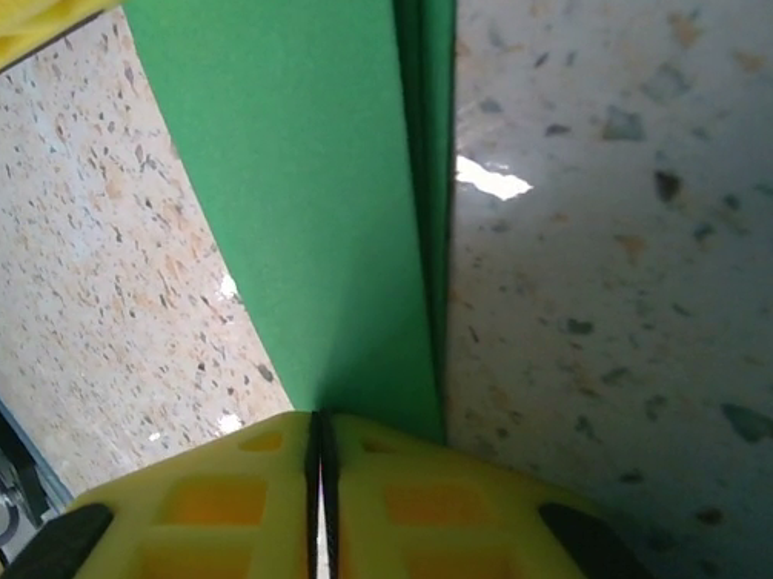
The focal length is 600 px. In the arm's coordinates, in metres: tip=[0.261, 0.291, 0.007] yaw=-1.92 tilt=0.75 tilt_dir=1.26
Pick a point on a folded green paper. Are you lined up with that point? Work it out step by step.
Folded green paper: pixel (312, 151)
Spot straight below the gripper: (334, 431)
Gap right in the image ≈ 0.000 m
Gap up in the image ≈ 0.048 m
Image right, in the arm's axes = (cos(yaw), sin(yaw)) = (cos(-1.92), sin(-1.92)) = (-0.342, -0.940)
Image up, in the arm's axes = (-sin(yaw), cos(yaw)) = (0.940, -0.342)
Move = gap right · image right + gap up · image up = 0.000 · (-0.342, -0.940) + 0.048 · (0.940, -0.342) = (0.045, -0.016) m
Goal = tip + move = (0.261, 0.291) + (0.045, -0.016) = (0.306, 0.275) m
Distance to move = √(0.045² + (-0.016)²) = 0.048 m
Lined up (within 0.02 m)? 0.048 ≥ 0.02, so no
